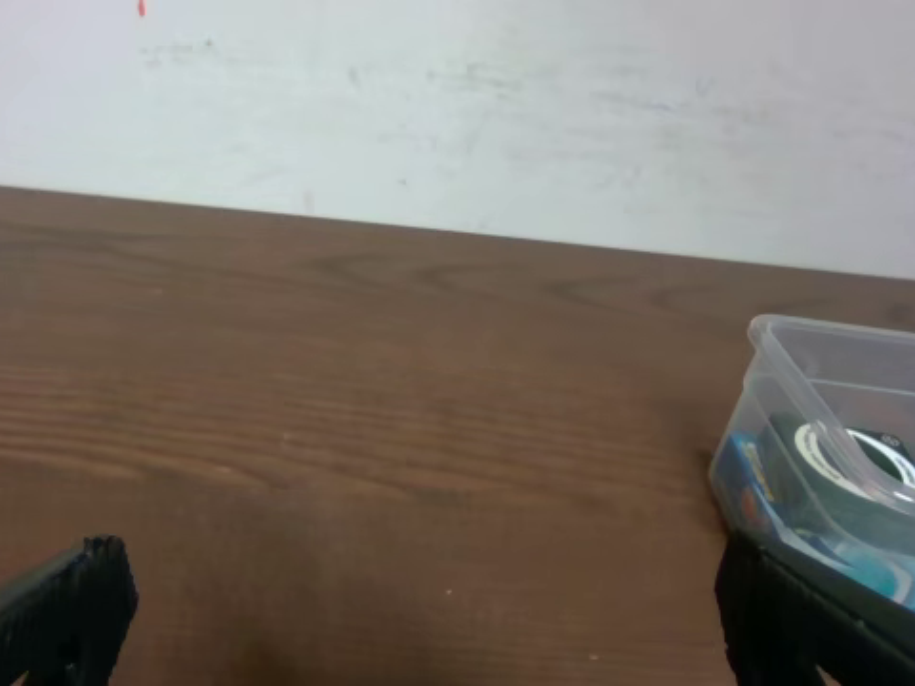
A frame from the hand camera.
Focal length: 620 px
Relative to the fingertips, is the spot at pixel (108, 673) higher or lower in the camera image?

The spot at pixel (108, 673) is lower in the camera image.

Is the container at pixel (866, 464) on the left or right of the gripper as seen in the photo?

Hmm, right.

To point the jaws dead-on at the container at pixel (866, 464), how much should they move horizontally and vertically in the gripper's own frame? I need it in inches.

The gripper should go 7.0 inches to the right and 3.0 inches down.

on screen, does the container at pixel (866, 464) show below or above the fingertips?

The container at pixel (866, 464) appears above the fingertips in the picture.

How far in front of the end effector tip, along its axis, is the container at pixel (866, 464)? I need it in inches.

Roughly 4.9 inches ahead of the tips.

